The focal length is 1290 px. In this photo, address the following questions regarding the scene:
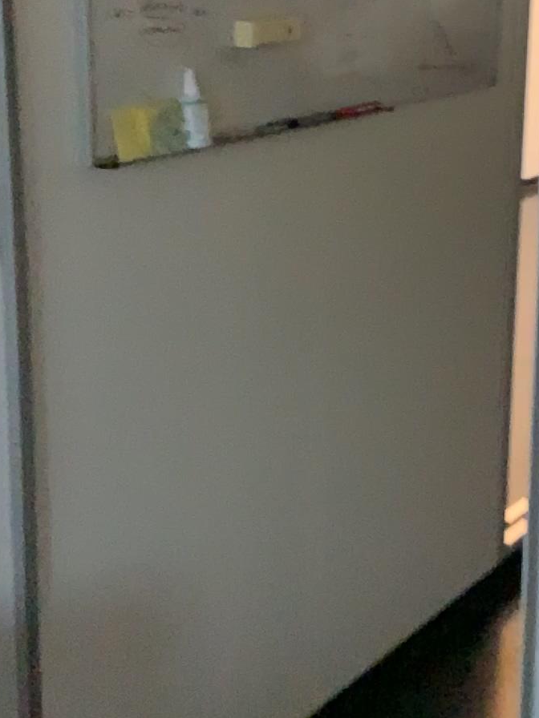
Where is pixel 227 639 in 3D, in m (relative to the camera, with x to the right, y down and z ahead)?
(-0.07, 0.50, 2.42)

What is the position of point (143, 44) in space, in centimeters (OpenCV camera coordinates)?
(-19, -47, 188)

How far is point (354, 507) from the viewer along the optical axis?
2.67 meters

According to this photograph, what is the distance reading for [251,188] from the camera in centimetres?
219

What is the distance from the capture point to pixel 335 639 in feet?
8.92

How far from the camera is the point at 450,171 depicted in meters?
2.70

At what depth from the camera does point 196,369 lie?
218 centimetres

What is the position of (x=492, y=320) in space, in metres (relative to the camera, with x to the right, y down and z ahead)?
(0.52, -0.09, 2.98)

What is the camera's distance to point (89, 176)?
187 cm

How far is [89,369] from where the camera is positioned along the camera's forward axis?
197 cm

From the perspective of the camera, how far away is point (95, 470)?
2.03m

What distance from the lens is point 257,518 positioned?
2.42 meters
